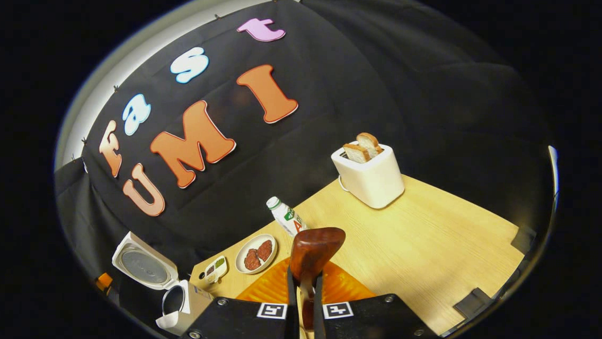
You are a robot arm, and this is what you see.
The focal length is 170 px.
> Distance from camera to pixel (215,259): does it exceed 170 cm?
Nope.
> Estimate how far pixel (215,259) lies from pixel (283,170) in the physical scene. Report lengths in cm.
64.0 cm.
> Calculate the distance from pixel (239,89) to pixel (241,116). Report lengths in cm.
14.7 cm.
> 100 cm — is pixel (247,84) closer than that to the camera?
Yep.
